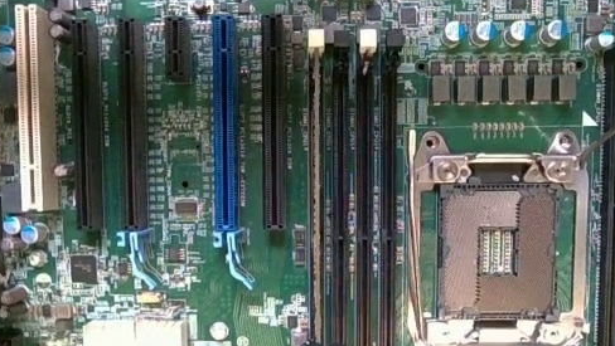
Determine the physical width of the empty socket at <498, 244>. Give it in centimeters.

4.6 centimeters

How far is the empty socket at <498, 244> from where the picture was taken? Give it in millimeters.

213 millimeters

